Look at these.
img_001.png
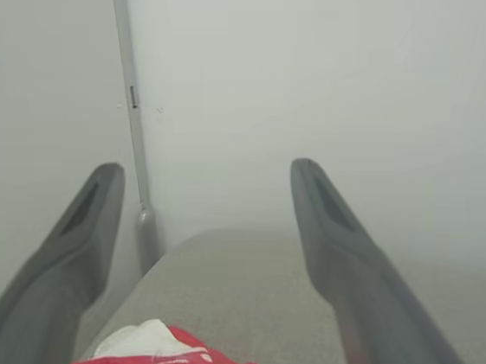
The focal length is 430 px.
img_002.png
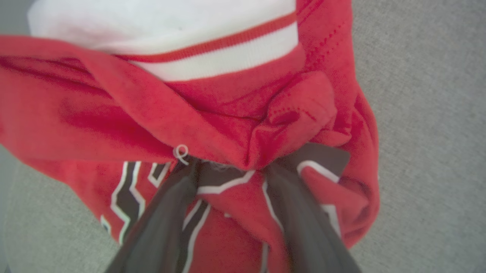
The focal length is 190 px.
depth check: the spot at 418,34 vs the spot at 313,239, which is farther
spot at 418,34
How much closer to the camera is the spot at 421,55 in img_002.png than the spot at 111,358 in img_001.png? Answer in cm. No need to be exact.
20
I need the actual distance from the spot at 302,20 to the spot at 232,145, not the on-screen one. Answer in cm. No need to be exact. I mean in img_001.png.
22
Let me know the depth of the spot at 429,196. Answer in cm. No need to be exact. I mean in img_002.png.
11
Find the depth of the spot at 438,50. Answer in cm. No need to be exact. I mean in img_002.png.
10
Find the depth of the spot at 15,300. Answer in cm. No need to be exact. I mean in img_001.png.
7
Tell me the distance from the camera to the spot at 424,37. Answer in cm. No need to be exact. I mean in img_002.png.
10
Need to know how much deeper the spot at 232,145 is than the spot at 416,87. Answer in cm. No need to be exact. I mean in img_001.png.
13
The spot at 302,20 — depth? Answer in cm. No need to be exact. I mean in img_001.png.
55
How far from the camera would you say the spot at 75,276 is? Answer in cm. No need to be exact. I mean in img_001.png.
8
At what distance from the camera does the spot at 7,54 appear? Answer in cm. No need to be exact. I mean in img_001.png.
44
